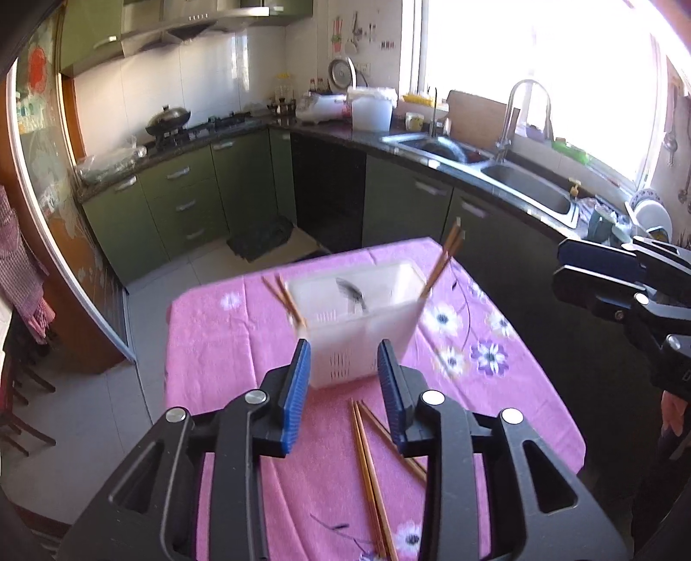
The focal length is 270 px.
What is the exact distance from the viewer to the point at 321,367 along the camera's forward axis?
0.968 feet

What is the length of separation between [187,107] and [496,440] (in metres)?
2.243

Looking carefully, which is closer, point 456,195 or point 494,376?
point 494,376

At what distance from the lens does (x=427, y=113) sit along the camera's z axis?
114.8 centimetres

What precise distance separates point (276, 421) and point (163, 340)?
1.494 meters

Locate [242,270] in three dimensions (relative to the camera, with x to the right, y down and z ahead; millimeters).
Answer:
(-635, -76, 1599)

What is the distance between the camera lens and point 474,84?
3.256 ft

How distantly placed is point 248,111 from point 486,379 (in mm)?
2264

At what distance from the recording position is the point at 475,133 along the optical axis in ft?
3.291

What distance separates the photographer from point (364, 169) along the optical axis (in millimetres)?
1032

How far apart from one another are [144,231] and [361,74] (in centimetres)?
169.8

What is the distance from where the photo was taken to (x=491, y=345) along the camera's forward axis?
0.389m

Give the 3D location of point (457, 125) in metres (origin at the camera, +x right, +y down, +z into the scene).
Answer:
(0.561, -0.772, 1.054)

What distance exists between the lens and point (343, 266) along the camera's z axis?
20.81 inches

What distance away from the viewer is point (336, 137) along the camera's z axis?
1.042 meters

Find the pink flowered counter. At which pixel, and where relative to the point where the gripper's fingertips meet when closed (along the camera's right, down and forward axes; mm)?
[225, 345], offset (-188, 66, 257)

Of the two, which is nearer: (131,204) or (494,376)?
(494,376)

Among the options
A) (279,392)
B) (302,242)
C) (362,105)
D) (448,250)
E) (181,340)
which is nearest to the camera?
(279,392)
